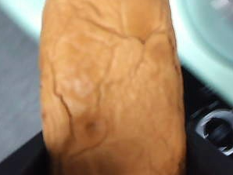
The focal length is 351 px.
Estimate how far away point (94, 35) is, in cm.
10.4
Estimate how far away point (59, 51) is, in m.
0.103
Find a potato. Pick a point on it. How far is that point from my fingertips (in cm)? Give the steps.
Where the fingertips would meet: at (117, 139), depth ≈ 12.3 cm
Potato: at (112, 95), depth ≈ 9.9 cm
Ahead = object depth − fingertip depth = 9.9 − 12.3 = -2.4 cm
Right of the fingertips ≈ -0.2 cm
Down from the fingertips ≈ -1.8 cm
Straight-line distance = √(ahead² + right² + down²) = √((-2.4)² + (-0.2)² + (-1.8)²) = 3.0 cm
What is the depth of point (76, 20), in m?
0.106
